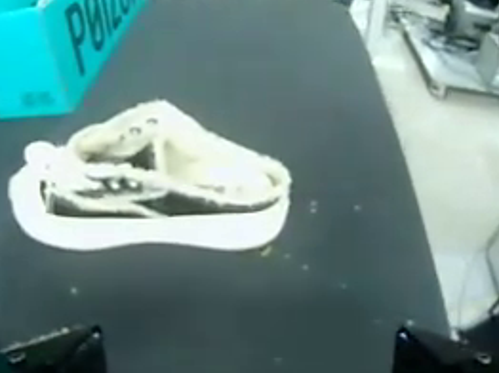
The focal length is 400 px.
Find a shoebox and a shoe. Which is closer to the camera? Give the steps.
Shoebox: at (18, 44), depth ≈ 40.3 cm
Shoe: at (136, 177), depth ≈ 28.8 cm
Depths: 28.8 < 40.3
Closer: shoe
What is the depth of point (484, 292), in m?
0.98
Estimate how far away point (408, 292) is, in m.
0.32
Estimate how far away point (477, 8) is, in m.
1.86
